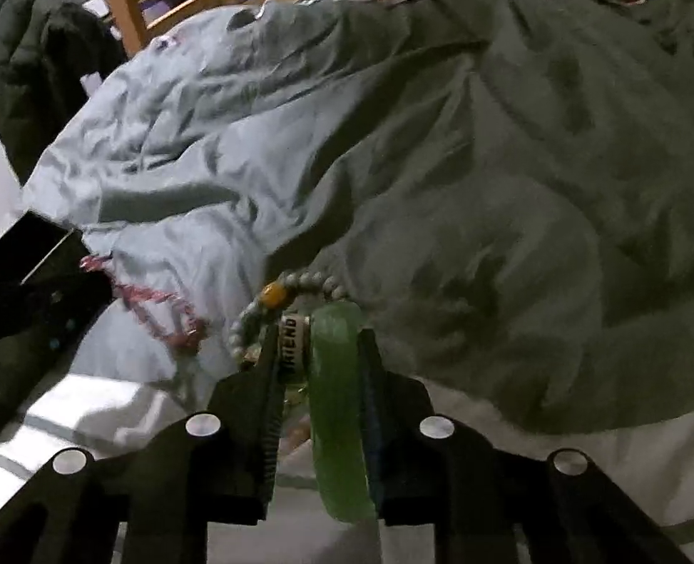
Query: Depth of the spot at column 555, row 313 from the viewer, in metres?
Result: 0.197 m.
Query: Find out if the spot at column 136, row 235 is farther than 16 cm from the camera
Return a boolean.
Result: True
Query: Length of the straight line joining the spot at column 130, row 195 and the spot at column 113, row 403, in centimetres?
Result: 21.2 cm.
